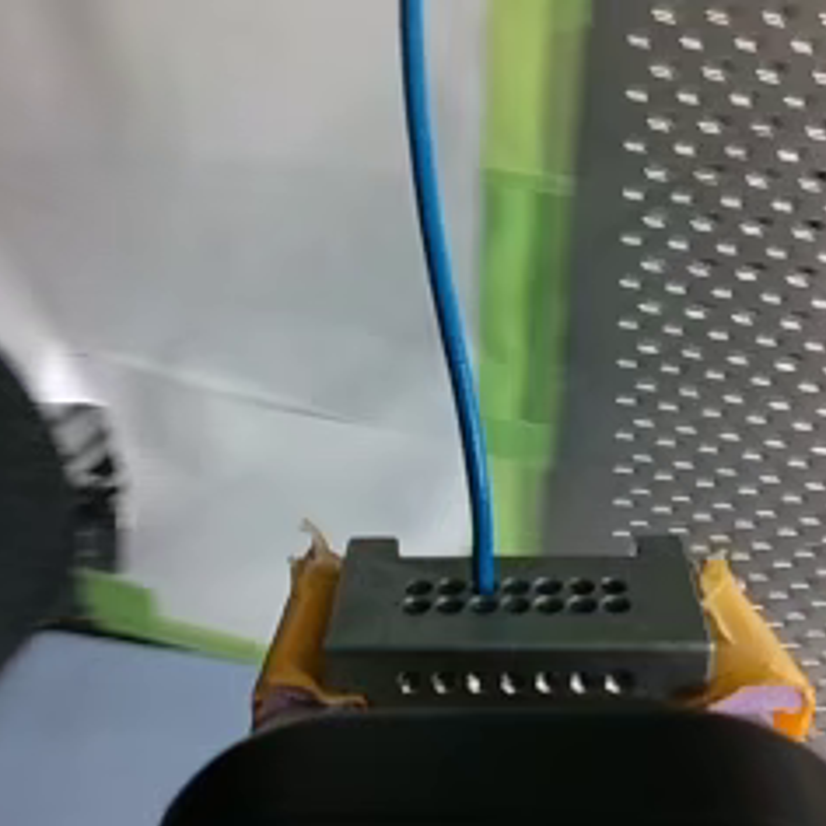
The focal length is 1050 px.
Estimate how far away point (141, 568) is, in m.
0.72
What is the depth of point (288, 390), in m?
0.58
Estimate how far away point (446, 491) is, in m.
0.56
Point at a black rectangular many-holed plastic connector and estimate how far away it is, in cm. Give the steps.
Position in the image: (589, 635)
Edge pixels: (330, 624), (704, 619)
Apparent span = √((704 − 330)² + (624 − 619)²) = 374 px
True span ≈ 4.1 cm
Depth = focal length × true span ÷ apparent span = 1050 × 4.1 ÷ 374 = 11.5 cm
